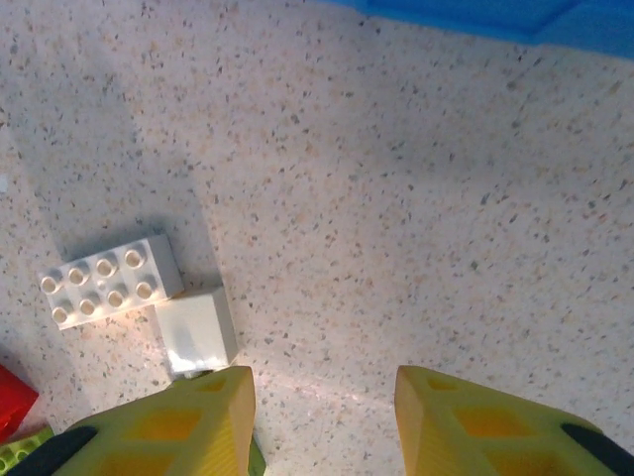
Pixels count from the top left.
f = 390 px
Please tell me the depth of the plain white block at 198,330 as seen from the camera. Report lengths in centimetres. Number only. 19.1
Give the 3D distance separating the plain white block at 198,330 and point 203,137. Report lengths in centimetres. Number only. 9.7
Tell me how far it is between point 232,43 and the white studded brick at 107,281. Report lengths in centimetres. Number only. 13.2
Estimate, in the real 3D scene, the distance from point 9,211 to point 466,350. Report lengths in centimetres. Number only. 25.6
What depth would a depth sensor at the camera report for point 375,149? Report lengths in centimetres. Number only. 18.5
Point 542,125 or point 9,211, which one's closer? point 542,125
